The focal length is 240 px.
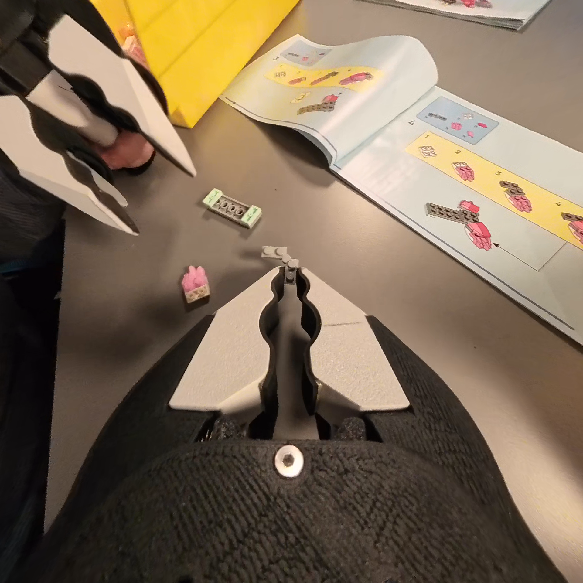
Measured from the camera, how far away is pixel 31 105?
130mm

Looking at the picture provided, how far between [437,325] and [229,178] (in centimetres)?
19.7

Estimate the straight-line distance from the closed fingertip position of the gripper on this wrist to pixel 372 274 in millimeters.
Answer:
54

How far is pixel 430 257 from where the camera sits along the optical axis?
0.525 ft

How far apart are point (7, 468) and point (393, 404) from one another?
0.312 meters

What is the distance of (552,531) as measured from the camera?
105 millimetres

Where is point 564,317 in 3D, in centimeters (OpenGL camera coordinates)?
(14.9, -1.4, -13.4)

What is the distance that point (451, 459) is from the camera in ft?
0.176

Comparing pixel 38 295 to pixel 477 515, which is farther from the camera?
pixel 38 295

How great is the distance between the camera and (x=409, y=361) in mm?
77

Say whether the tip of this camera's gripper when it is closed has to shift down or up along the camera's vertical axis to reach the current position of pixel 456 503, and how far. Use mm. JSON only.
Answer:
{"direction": "down", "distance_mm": 52}

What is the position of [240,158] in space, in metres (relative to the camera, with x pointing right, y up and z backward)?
(-0.047, 0.122, -0.223)

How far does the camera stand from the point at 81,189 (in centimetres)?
12.4

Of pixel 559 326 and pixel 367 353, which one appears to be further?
pixel 559 326

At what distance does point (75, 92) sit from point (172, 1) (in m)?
0.113

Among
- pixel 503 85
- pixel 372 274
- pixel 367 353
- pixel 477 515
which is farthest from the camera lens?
pixel 503 85

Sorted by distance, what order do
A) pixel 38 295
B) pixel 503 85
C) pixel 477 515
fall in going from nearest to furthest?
pixel 477 515
pixel 503 85
pixel 38 295

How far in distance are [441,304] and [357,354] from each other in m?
0.098

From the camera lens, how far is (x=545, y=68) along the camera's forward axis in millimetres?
208

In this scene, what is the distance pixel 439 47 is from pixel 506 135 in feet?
0.431

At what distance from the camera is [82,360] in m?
0.168

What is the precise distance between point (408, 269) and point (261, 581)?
15.8cm

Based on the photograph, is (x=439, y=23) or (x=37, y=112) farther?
(x=439, y=23)

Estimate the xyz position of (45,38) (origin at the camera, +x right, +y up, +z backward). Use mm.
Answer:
(-134, 138, -133)

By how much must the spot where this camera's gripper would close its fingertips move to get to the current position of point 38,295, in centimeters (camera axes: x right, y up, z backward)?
(-34.8, -1.9, -18.3)

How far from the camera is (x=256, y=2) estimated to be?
25.5 centimetres

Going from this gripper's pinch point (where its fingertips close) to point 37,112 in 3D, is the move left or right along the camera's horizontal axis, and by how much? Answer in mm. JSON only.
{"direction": "left", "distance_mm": 137}
